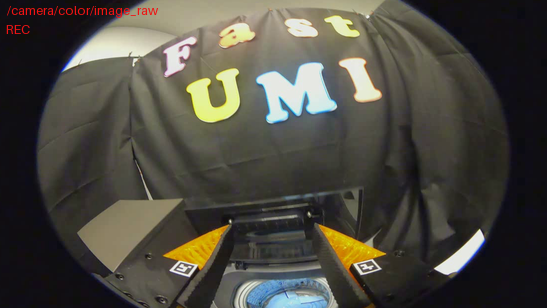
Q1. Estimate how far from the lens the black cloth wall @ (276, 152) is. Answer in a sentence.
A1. Seen from the camera, the black cloth wall @ (276, 152) lies at a depth of 81.7 centimeters.

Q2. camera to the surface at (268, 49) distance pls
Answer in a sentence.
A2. The camera sees the surface at (268, 49) at a depth of 70.9 centimeters.

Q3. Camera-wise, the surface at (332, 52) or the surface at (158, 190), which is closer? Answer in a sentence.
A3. Between the surface at (158, 190) and the surface at (332, 52), the nearer to the camera turns out to be the surface at (332, 52).

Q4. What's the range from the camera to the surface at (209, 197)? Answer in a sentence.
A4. The surface at (209, 197) is at a depth of 87.4 centimeters.

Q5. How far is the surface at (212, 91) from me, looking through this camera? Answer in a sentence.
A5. The picture puts the surface at (212, 91) at a depth of 79.3 centimeters.

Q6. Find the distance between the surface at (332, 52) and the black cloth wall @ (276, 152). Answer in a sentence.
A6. The straight-line distance between the surface at (332, 52) and the black cloth wall @ (276, 152) is 71.8 centimeters.

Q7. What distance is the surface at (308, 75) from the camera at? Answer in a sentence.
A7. Looking through the camera, the surface at (308, 75) is about 71.5 centimeters away.

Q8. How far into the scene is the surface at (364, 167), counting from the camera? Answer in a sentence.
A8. From where the picture was taken, the surface at (364, 167) is about 78.4 centimeters away.

